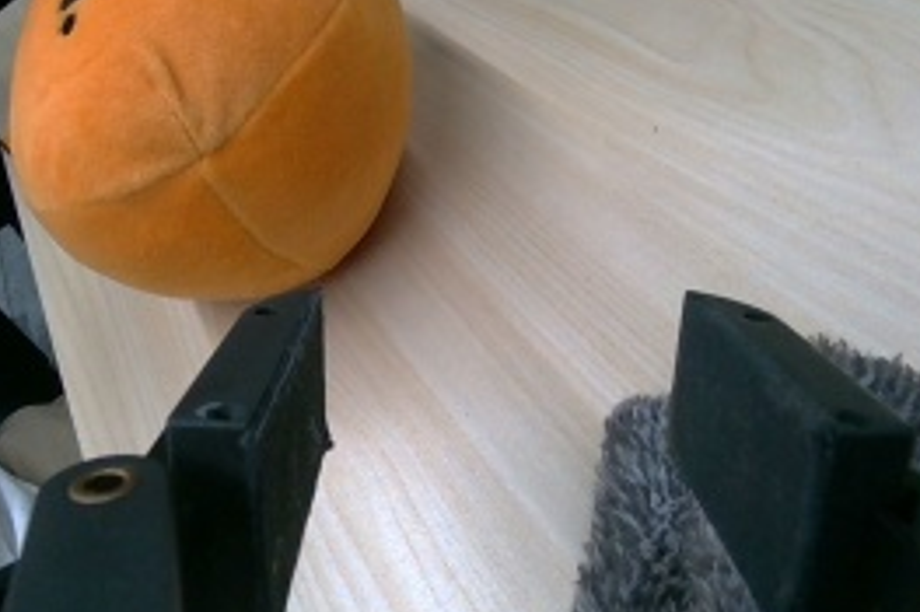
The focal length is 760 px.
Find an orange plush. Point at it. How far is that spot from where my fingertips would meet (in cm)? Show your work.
Where the fingertips would meet: pixel (486, 334), depth ≈ 11.2 cm
Orange plush: pixel (211, 89), depth ≈ 17.5 cm
Ahead = object depth - fingertip depth = 17.5 - 11.2 = 6.3 cm
Right of the fingertips ≈ -5.8 cm
Down from the fingertips ≈ -5.3 cm
Total distance = √(ahead² + right² + down²) = √(6.3² + (-5.8)² + (-5.3)²) = 10.1 cm
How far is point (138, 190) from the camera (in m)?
0.181
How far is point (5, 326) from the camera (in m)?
0.521
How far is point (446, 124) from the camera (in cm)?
26.6
